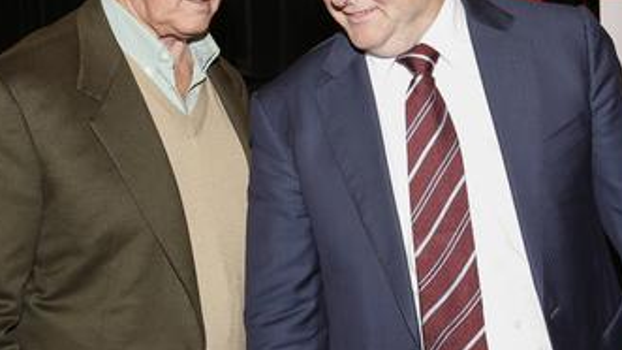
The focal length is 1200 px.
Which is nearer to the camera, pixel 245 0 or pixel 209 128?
pixel 209 128

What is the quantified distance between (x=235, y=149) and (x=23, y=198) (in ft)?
1.30

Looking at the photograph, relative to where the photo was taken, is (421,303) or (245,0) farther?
(245,0)

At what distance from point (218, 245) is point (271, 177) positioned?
0.16 metres

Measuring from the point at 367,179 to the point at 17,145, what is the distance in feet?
1.65

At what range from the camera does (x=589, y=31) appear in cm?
182

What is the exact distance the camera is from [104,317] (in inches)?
69.6

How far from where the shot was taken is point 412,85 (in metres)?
1.77

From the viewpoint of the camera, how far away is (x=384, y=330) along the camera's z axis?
1.74m

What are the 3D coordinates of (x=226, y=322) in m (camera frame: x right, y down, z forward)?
(-0.13, 0.23, 1.88)

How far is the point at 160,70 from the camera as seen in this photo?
1.88 metres

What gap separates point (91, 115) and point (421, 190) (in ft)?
1.63

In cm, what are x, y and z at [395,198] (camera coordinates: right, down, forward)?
(12, 3, 175)

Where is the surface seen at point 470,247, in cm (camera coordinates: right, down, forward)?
(23, 10, 172)

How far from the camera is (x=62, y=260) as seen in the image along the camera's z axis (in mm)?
1767

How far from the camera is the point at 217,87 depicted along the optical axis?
2.02m

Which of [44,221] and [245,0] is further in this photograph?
[245,0]

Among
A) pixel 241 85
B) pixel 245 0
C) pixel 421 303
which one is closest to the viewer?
pixel 421 303

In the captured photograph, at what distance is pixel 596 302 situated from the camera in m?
1.80

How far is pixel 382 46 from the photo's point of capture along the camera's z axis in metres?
1.75

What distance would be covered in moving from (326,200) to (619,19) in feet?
4.85

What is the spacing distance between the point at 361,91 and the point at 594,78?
0.35 m

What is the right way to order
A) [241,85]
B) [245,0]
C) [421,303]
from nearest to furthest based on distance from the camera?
1. [421,303]
2. [241,85]
3. [245,0]
